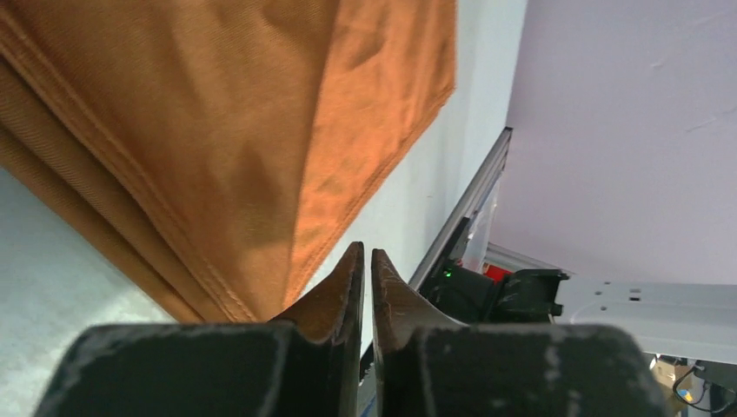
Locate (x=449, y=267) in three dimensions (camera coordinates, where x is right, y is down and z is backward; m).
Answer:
(0.097, 0.069, -0.455)

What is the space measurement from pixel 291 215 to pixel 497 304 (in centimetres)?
31.6

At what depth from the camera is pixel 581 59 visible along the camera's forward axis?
0.507m

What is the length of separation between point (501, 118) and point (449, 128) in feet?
0.746

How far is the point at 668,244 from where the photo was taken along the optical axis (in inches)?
23.61

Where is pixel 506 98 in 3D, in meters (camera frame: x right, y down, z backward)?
(0.190, -0.157, -0.522)

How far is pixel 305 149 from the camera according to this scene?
0.166 meters

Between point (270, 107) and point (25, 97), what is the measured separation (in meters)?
0.071

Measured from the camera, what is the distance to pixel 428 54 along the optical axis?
9.72 inches

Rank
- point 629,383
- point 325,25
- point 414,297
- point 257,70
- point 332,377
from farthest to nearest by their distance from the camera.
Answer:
1. point 325,25
2. point 257,70
3. point 414,297
4. point 332,377
5. point 629,383

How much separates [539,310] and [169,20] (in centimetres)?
39.1

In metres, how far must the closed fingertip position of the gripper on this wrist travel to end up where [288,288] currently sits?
0.059

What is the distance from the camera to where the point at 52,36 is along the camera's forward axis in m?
0.079

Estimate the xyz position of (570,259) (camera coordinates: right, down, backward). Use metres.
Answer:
(0.387, 0.095, -0.718)

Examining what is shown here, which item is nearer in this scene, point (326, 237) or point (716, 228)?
point (326, 237)

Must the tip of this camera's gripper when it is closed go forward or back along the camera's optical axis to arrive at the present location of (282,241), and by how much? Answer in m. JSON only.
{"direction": "forward", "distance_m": 0.021}

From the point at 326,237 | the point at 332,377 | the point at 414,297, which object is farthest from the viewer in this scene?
the point at 326,237

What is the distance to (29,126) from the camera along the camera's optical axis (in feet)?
0.253

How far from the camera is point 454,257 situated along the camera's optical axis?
1.620 ft

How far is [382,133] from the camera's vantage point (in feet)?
0.741

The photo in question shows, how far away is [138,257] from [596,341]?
0.118 metres

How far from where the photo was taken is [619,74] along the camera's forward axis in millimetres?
495

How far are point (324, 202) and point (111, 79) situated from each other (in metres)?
0.115

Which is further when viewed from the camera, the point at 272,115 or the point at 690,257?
the point at 690,257

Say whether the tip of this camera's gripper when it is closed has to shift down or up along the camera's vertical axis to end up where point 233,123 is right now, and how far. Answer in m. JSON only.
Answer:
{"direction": "up", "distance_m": 0.047}

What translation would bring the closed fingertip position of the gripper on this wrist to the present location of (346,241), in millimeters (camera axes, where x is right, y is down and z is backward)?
(-14, 2, -85)

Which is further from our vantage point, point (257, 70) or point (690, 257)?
point (690, 257)
